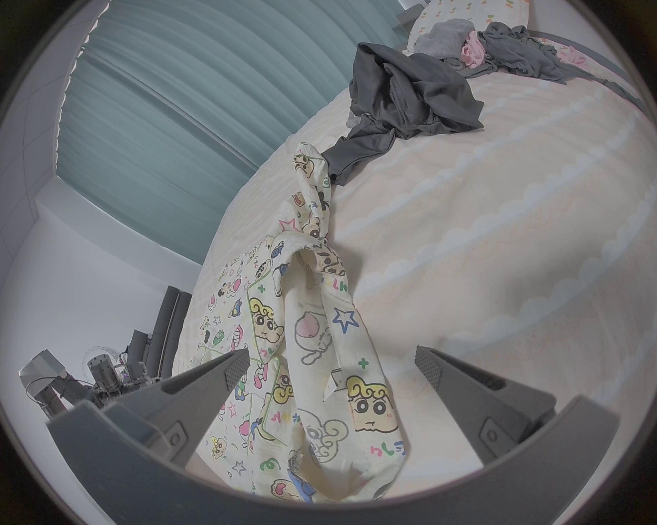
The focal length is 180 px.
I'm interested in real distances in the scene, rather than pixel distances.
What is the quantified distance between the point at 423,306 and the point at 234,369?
132 millimetres

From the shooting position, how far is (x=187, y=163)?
1165 millimetres

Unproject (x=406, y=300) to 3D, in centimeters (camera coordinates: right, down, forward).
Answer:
(6.3, 3.1, 13.6)

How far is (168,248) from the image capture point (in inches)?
72.92

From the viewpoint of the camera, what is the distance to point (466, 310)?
10.3 centimetres

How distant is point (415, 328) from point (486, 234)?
0.094 m

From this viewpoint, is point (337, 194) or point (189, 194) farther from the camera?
point (189, 194)

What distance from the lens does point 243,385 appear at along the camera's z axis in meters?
0.208

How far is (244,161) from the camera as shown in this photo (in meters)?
1.264

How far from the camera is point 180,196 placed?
1390mm

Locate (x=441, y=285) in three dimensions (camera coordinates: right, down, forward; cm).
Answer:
(8.7, 1.8, 12.2)

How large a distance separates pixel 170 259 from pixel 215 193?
120.5 cm

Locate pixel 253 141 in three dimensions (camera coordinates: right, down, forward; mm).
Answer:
(-587, -942, 1164)

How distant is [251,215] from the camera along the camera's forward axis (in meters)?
0.587

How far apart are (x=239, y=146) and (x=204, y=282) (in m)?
1.134

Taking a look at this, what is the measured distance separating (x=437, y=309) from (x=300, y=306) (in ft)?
0.355

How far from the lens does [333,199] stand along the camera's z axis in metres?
0.268

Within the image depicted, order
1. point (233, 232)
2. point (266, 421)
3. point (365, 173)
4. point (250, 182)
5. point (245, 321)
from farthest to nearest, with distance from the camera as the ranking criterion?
point (250, 182), point (233, 232), point (245, 321), point (365, 173), point (266, 421)

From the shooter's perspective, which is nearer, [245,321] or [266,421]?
[266,421]

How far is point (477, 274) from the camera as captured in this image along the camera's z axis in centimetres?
10.7

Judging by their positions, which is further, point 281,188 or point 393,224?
point 281,188

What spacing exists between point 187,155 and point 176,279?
151.4 cm

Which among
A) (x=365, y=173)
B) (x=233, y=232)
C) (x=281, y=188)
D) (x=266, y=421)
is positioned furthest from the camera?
(x=233, y=232)
